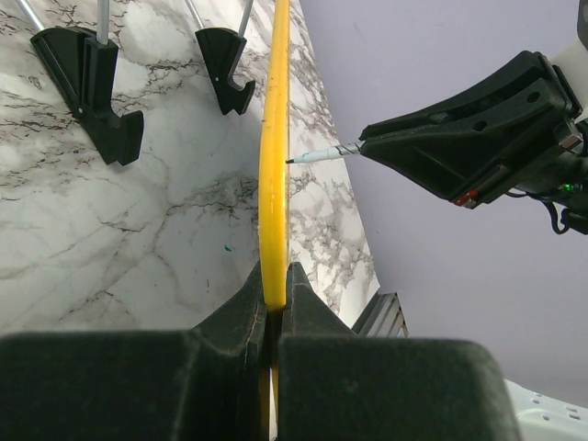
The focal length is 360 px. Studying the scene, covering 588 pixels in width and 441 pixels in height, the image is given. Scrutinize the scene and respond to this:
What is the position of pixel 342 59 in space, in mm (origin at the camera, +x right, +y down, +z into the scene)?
(81, -294, 636)

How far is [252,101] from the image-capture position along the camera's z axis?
382mm

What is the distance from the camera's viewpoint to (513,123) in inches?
8.77

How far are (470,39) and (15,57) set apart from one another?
0.596 metres

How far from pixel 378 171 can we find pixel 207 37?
42.1cm

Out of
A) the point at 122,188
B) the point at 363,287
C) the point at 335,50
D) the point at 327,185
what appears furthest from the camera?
the point at 335,50

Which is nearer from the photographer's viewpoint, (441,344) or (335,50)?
(441,344)

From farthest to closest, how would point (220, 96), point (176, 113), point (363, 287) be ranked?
point (363, 287)
point (220, 96)
point (176, 113)

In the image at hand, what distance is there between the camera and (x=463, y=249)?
619mm

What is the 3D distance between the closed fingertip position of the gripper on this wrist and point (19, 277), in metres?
0.117

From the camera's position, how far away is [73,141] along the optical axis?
195mm

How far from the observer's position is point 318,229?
1.506 feet

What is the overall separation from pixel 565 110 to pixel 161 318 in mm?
274

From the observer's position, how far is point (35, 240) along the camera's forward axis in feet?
0.548

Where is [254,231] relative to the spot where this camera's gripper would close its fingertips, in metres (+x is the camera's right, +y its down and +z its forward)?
(-0.032, -0.012, 0.180)

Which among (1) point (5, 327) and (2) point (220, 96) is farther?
(2) point (220, 96)

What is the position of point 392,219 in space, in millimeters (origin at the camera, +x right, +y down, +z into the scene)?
(175, -11, 655)

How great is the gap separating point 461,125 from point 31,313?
0.878 ft

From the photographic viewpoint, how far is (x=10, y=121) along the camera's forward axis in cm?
16.9

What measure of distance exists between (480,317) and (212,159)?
0.560 metres

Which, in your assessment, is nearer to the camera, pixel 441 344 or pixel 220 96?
pixel 441 344

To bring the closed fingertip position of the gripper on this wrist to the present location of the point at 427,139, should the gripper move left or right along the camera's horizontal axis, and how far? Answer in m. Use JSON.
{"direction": "right", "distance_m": 0.099}

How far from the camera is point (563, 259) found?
1.845 feet

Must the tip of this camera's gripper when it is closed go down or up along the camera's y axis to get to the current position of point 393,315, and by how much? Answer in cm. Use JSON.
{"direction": "down", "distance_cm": 14.7}

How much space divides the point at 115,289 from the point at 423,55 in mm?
587

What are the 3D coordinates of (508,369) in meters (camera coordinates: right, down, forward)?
(0.376, 0.257, 0.631)

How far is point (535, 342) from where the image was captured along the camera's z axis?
1.984ft
